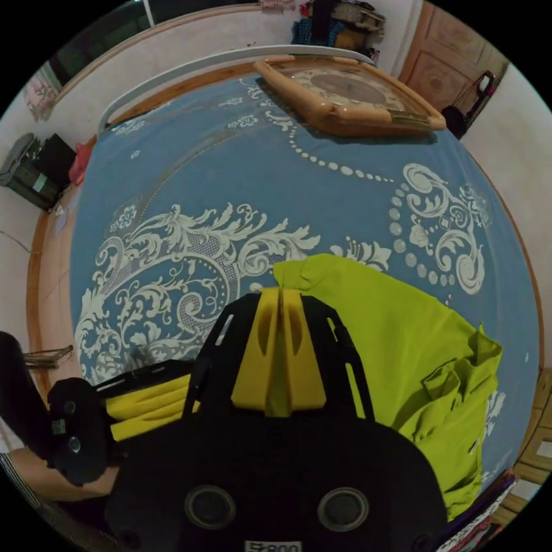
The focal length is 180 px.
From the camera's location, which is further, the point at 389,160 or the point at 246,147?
the point at 246,147

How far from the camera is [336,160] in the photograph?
26.2 cm

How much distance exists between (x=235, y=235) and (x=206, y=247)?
49 mm

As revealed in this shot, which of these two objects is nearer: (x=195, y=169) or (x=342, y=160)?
(x=342, y=160)

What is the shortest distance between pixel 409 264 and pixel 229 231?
25.6 centimetres

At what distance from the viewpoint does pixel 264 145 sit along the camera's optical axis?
0.306 m

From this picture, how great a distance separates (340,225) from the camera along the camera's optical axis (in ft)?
0.780

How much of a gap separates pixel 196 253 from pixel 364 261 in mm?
239

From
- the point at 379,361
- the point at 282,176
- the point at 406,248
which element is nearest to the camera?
the point at 379,361

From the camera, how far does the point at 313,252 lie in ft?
0.778

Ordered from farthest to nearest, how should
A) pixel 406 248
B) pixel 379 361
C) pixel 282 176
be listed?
pixel 282 176, pixel 406 248, pixel 379 361

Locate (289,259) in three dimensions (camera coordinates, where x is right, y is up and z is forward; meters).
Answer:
(0.018, 0.021, 0.243)

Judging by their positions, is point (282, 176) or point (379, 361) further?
point (282, 176)

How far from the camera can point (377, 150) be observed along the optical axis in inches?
9.81

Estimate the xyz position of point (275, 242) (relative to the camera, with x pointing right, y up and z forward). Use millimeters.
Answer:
(-1, 45, 251)

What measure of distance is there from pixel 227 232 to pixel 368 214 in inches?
8.07

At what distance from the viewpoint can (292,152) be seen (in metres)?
0.286

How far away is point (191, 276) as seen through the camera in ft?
0.845

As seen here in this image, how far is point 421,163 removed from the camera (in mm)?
225

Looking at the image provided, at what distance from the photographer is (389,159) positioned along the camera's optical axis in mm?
240

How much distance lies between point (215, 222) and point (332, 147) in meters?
0.235

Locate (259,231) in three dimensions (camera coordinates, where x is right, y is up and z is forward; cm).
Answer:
(-2.3, 6.4, 26.0)

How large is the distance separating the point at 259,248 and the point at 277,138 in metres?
0.234
